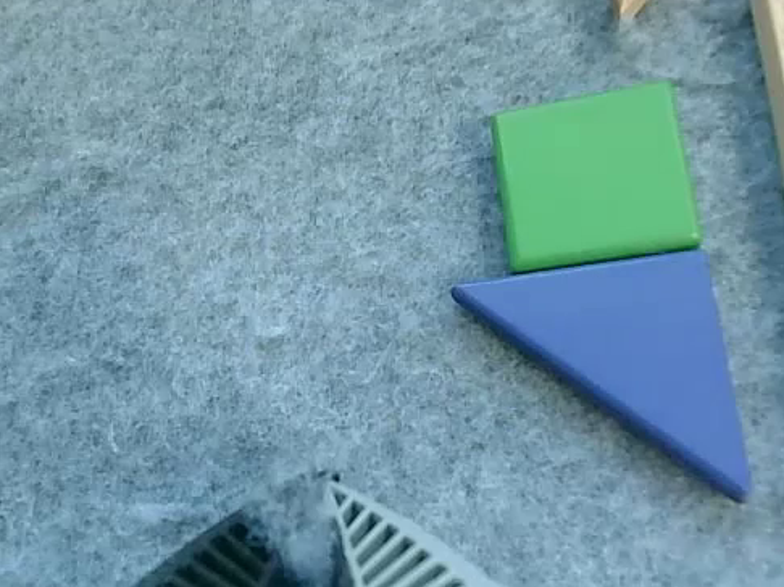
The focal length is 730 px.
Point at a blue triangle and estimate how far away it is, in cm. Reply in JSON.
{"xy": [629, 328], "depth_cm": 13.3}
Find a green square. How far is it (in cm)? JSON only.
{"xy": [594, 170], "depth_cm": 14.0}
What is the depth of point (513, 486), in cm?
14.2
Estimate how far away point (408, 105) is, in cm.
16.4
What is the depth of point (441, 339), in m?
0.15
